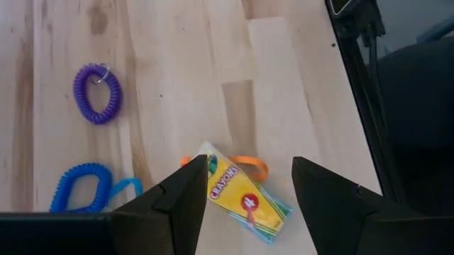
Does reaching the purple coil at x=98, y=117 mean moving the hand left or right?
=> Left.
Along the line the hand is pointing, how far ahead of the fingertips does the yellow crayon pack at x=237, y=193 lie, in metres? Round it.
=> 0.07m.
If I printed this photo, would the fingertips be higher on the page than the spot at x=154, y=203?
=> Yes.
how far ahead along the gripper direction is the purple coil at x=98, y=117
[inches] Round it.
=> 4in.
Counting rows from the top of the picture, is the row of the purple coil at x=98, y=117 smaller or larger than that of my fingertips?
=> Smaller.
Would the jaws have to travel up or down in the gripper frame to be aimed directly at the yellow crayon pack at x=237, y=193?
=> Down.
